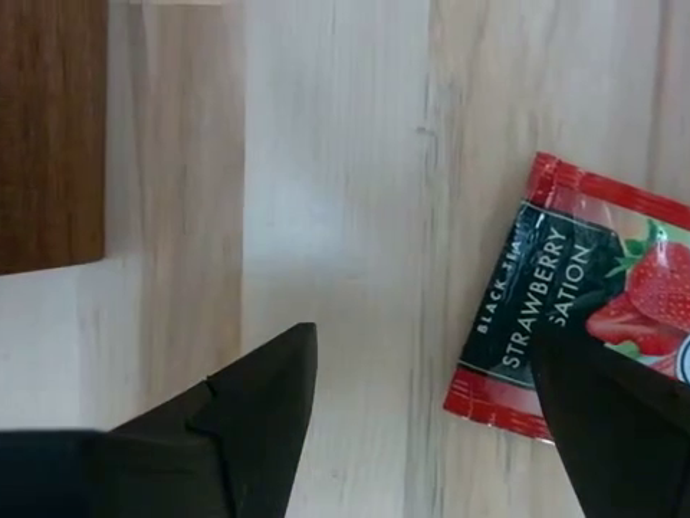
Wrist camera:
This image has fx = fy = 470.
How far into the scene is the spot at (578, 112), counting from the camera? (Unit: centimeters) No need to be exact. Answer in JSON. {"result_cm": 11}
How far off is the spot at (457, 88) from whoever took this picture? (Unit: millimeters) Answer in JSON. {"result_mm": 110}
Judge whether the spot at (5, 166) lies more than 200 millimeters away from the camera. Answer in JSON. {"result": false}
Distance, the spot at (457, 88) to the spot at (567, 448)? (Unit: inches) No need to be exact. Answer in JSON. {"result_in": 3}
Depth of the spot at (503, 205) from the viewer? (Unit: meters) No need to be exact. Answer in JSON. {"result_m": 0.11}
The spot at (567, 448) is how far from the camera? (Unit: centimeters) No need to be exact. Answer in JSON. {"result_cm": 9}
